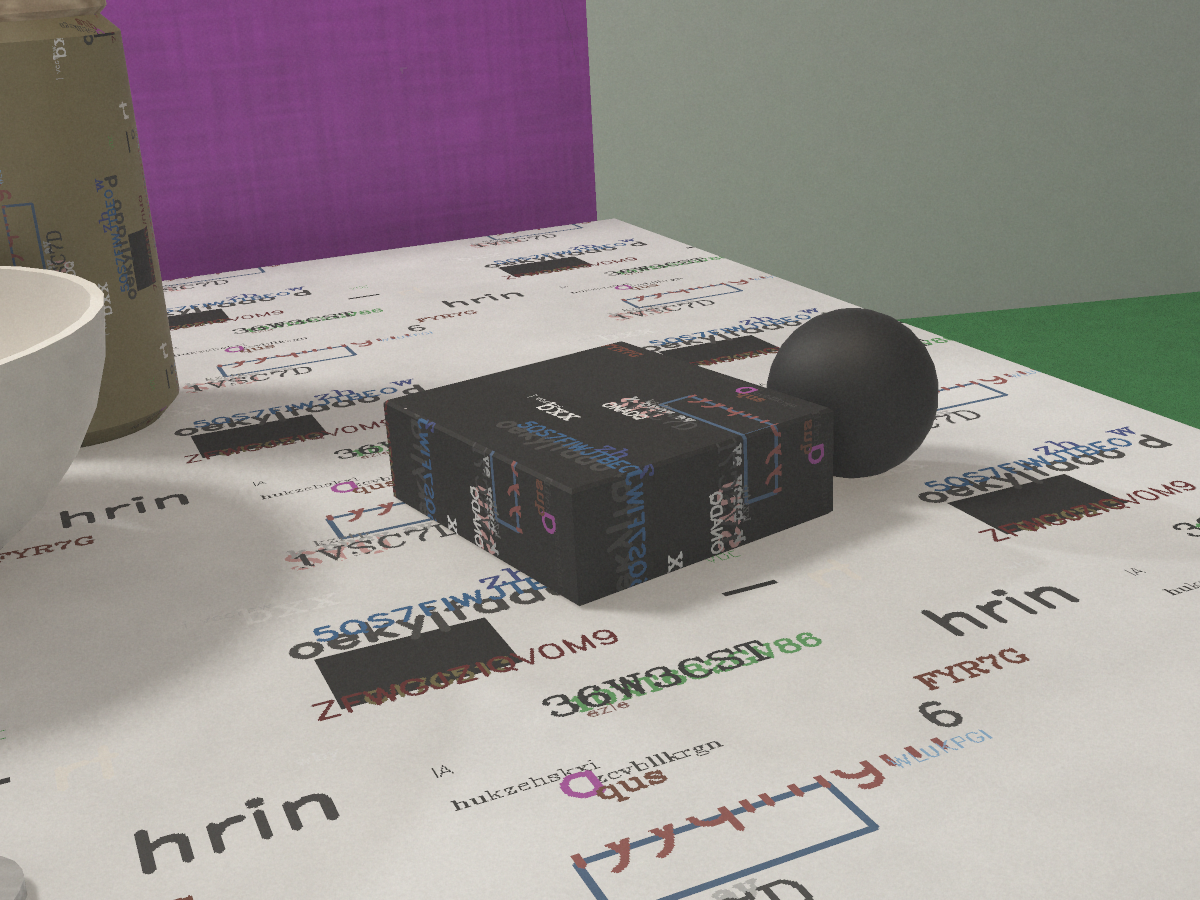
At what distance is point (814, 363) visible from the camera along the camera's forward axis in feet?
1.090

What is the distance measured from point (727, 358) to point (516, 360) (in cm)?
7.1

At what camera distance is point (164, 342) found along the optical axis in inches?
16.47

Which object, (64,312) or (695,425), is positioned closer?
(695,425)

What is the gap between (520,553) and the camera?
0.307 meters

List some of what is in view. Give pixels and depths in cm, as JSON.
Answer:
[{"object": "ball", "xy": [862, 386], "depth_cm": 32.7}]

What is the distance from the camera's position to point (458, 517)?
0.327 metres

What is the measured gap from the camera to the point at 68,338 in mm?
294

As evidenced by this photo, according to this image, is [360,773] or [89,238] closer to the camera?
[360,773]

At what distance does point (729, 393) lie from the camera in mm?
337

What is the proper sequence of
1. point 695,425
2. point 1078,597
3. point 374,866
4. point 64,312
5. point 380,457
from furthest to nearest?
1. point 380,457
2. point 64,312
3. point 695,425
4. point 1078,597
5. point 374,866

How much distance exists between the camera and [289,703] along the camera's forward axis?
261mm

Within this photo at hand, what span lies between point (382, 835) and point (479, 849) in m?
0.017

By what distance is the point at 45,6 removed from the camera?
1.203ft

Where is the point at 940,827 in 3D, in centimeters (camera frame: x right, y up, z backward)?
(5.3, -5.9, -21.5)

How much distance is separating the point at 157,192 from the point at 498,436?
0.396 meters

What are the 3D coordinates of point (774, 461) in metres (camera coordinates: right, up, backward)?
(0.040, -0.003, -0.315)
